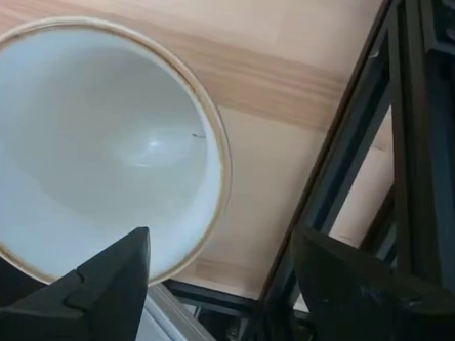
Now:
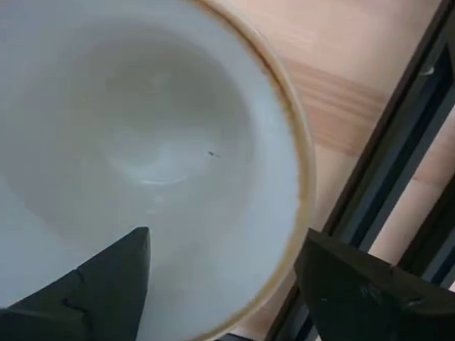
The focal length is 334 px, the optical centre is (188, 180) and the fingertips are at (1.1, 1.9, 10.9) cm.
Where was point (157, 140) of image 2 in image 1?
[147, 130]
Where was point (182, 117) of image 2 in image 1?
[166, 109]
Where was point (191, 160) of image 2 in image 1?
[178, 142]
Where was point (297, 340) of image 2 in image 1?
[284, 294]
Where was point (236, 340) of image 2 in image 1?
[233, 299]
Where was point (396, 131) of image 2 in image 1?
[350, 115]
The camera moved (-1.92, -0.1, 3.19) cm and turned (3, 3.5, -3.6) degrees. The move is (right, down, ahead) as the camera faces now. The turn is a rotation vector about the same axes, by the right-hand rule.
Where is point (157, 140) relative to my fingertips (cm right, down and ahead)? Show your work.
Same point in image 1: (147, 130)
Lens distortion: small
With the camera's turn undone = (147, 130) rotated by (-3, -3.5, 3.6) degrees = (129, 144)
Disparity in x = 129 - 157 = -28 px
Pixels from centre = 129 - 188 = -59 px
Depth = (focal length · move right - pixels from centre · move ahead) / disparity = (334 · (-1.92) - (-59) · 3.19) / (-28) = (-641.28 - (-188.21)) / (-28) = -453.07 / (-28) = 16.2 cm
Right of the camera = (x - centre x) · depth / focal length = (157 - 188) · 16.2 / 334 = -1.5 cm
Down from the camera = (y - centre y) · depth / focal length = (140 - 180) · 16.2 / 334 = -1.9 cm
From the fingertips = (right, down, depth) - fingertips = (-1.5, -1.9, 16.2) - (1.1, 1.9, 10.9) = (-2.6, -3.8, 5.3) cm
Between the fingers? no
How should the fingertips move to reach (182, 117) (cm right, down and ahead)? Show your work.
Same point in image 1: (166, 109)
Lens distortion: small
With the camera's turn undone = (166, 109) rotated by (-3, -3.5, 3.6) degrees = (150, 125)
Disparity in x = 150 - 182 = -32 px
Pixels from centre = 150 - 188 = -38 px
Depth = (focal length · move right - pixels from centre · move ahead) / disparity = (334 · (-1.92) - (-38) · 3.19) / (-32) = (-641.28 - (-121.22)) / (-32) = -520.06 / (-32) = 16.3 cm
Right of the camera = (x - centre x) · depth / focal length = (182 - 188) · 16.3 / 334 = -0.3 cm
Down from the camera = (y - centre y) · depth / focal length = (117 - 180) · 16.3 / 334 = -3.1 cm
From the fingertips = (right, down, depth) - fingertips = (-0.3, -3.1, 16.3) - (1.1, 1.9, 10.9) = (-1.4, -5.0, 5.4) cm
Between the fingers? no
